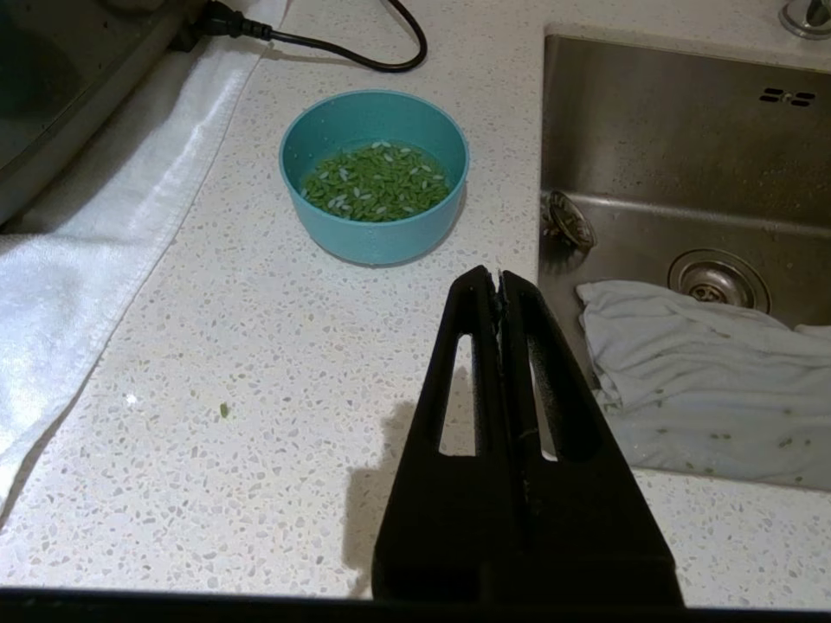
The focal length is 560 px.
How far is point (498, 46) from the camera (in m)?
0.45
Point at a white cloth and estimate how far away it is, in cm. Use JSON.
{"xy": [7, 304], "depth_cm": 30.6}
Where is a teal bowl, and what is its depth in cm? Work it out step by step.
Position in the image: (360, 118)
Edges: (374, 90), (374, 265)
Size in the image = 265 - 90 = 175 px
Real size: about 10.6 cm
Distance = focal length * real size / size in the image = 560 * 10.6 / 175 = 33.9 cm
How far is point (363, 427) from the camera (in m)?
0.29
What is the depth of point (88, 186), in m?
0.34
